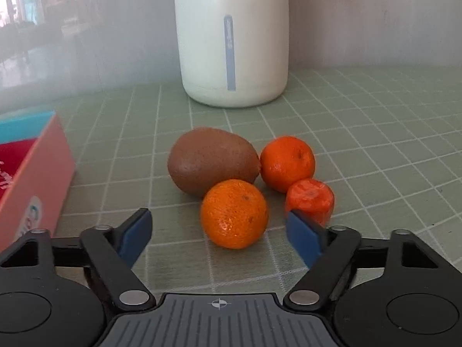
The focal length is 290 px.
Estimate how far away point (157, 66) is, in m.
0.410
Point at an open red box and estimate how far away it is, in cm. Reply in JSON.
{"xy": [25, 186], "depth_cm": 14.3}
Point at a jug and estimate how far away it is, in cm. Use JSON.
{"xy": [231, 30], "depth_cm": 26.3}
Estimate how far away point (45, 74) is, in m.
0.389
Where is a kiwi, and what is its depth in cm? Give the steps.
Location: (212, 161)
Endpoints: (168, 171), (253, 147)
Size in pixels = √((253 - 168)² + (171 - 147)²) = 88 px
Physical size ≈ 5.7 cm
Distance = focal length × physical size / size in pixels = 290 × 5.7 / 88 = 18.8 cm
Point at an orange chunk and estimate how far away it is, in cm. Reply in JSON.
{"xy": [311, 198], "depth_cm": 16.2}
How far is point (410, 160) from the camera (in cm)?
21.5
